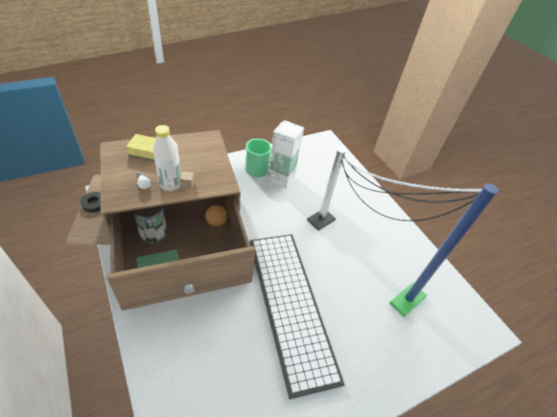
Q1. If you measured from the camera, would the sponge located at (141,148) or the mug located at (258,162) be closer?
A1. That's the sponge.

Q2. How far is the sponge located at (141,148) away from the spot at pixel (290,300) in centimetres?
A2. Approximately 57.4 centimeters.

Q3. For this image, determine the depth of the keyboard located at (294,318). Give it in centimetres.
A3. That's 92.1 centimeters.

Q4. I'm checking: the spot at pixel (168,195) further than 44 centimeters from the camera? Yes or no?
A4. Yes.

